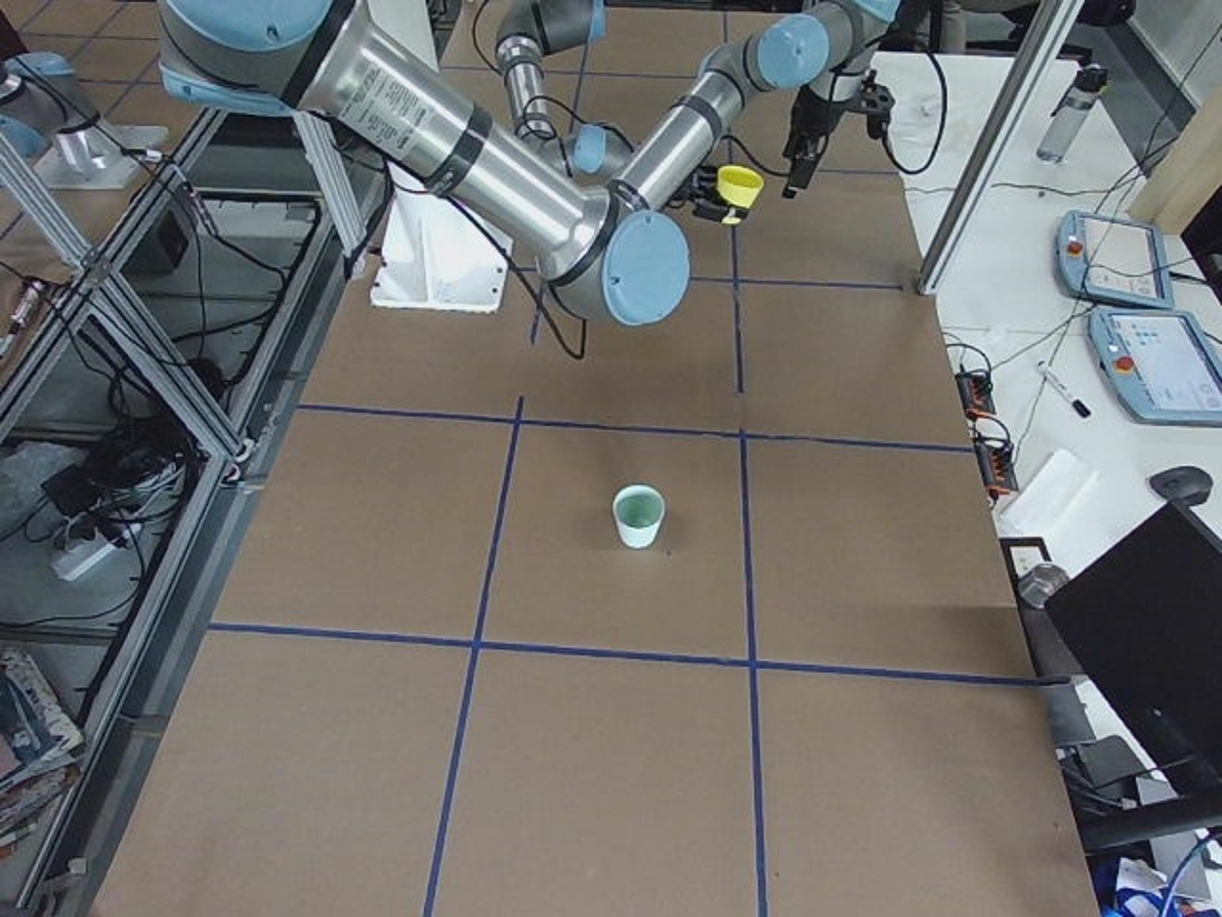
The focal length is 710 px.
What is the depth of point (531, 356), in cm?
134.8
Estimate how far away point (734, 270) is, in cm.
149.2
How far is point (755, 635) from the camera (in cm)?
103.1
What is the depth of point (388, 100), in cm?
60.4
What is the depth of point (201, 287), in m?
2.515
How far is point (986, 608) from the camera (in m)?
1.056
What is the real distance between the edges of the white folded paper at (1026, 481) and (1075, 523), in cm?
10.8
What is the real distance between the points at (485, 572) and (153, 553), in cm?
131.3
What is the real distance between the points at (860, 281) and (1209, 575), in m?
0.877
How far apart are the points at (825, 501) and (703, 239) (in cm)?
68.6
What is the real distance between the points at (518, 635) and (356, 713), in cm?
24.2
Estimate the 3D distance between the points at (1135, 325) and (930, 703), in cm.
106.0
